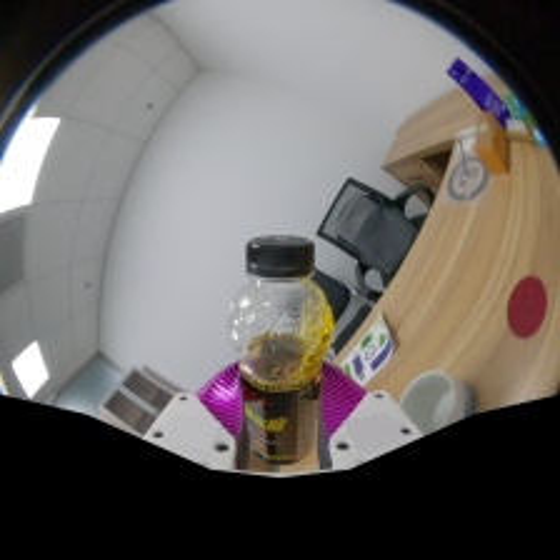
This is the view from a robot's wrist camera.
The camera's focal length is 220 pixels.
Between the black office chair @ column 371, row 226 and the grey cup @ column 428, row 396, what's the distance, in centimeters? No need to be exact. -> approximately 96 centimeters
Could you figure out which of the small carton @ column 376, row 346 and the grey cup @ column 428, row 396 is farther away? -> the small carton
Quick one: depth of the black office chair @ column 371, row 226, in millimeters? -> approximately 1025 millimeters
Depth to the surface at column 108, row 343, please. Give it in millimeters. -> approximately 2096 millimeters
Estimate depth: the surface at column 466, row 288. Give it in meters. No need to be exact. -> approximately 0.28 meters
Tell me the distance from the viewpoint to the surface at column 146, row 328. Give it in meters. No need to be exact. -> approximately 1.91 meters
